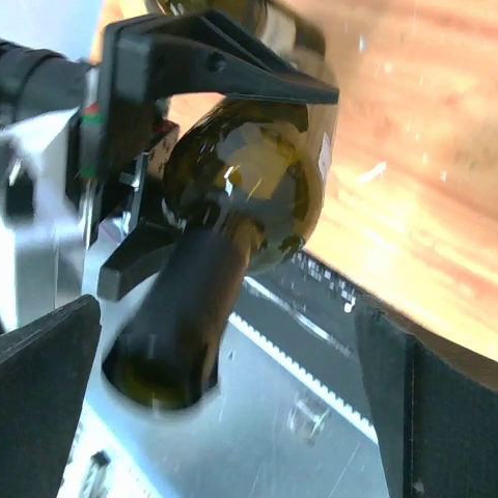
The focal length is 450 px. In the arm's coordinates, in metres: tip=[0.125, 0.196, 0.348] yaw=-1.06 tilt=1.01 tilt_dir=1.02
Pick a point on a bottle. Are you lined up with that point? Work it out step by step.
Bottle: at (249, 160)
Going straight down, the gripper lands at: (225, 305)
Error right in the picture: about -0.015 m (as if seen from straight overhead; perspective puts the point's pixel right of the landing spot)
Error up in the picture: about 0.053 m
Picture right, in the arm's axes = (cos(yaw), sin(yaw)) = (cos(-1.06), sin(-1.06)) = (0.489, -0.872)
Picture up, in the arm's axes = (-sin(yaw), cos(yaw)) = (0.872, 0.489)
Move = error right * picture right + error up * picture up = -0.015 * (0.489, -0.872) + 0.053 * (0.872, 0.489) = (0.039, 0.039) m
Target = tip + move = (0.125, 0.196) + (0.039, 0.039) = (0.164, 0.235) m
Length of the move = sqrt(0.039^2 + 0.039^2) = 0.055 m
Lined up (within 0.02 m)? 0.055 >= 0.02, so no
